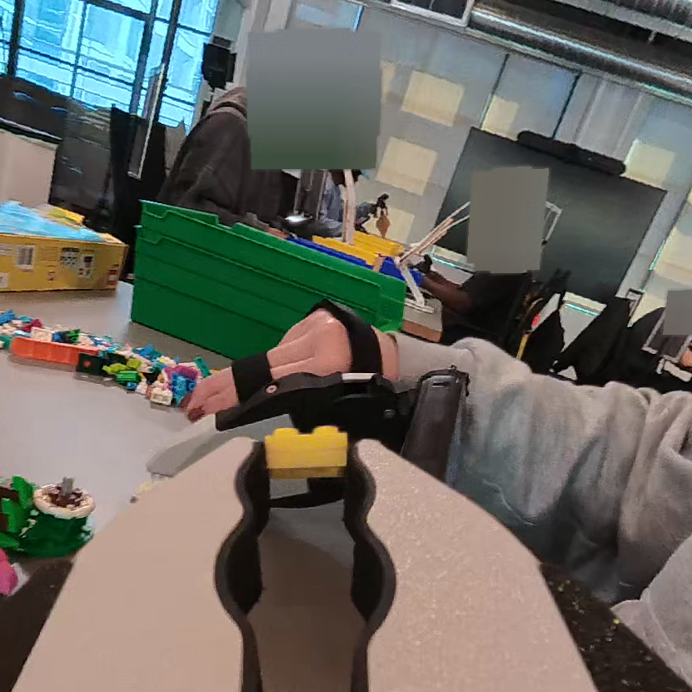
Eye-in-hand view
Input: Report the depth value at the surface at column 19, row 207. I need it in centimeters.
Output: Maybe 89.2 centimeters.
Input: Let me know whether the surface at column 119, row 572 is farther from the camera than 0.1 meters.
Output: Nope
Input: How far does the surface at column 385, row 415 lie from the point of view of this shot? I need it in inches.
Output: Around 14.1 inches.
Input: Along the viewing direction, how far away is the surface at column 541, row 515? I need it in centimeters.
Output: 41.5 centimeters from the camera.
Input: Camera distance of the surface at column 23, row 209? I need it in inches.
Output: I'd say 35.7 inches.
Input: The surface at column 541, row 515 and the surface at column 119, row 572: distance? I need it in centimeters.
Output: Somewhere around 37.3 centimeters.
